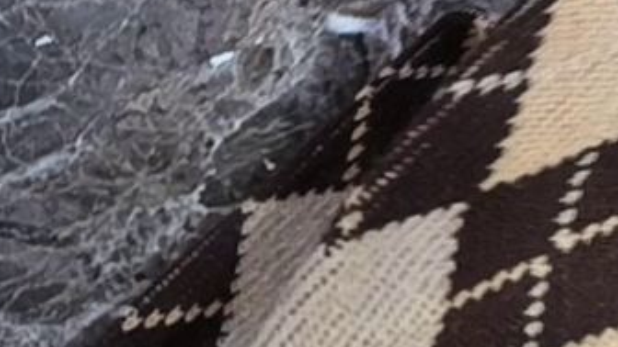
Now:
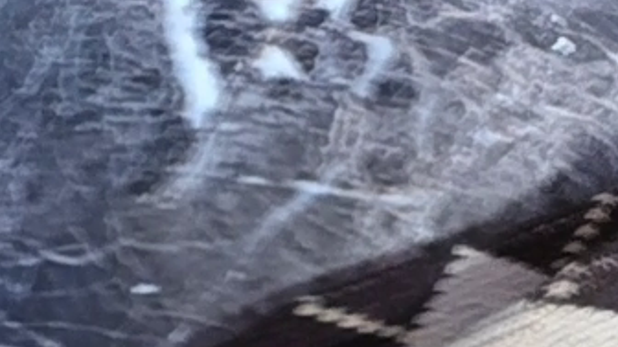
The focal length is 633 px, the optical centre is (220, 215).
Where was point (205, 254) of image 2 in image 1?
[101, 7]
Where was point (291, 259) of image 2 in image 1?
[179, 8]
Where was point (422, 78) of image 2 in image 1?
out of view
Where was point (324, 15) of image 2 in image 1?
out of view
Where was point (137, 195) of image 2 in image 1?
out of view
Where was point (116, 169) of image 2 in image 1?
out of view
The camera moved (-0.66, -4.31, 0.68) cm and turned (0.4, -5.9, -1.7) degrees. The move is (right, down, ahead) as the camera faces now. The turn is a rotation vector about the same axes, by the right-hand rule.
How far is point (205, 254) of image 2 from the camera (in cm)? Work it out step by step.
In image 1: (101, 7)
Lens distortion: too large to triangulate
Depth by eye ≈ 10.2 cm
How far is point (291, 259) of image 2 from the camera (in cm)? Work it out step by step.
In image 1: (179, 8)
Lens distortion: too large to triangulate
Depth by eye ≈ 10.1 cm
